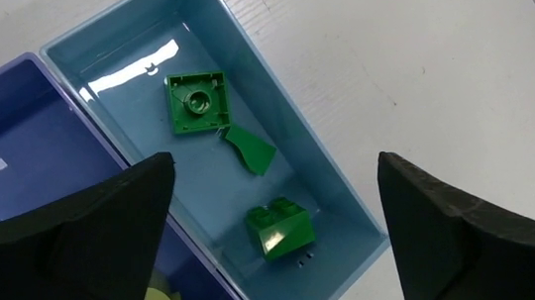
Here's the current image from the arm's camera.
The remaining forward travel before the fingers are even with the light blue container at (173, 27) is 11 cm.
I need to move sideways to line up with the light blue container at (173, 27), and the move is 6 cm left.
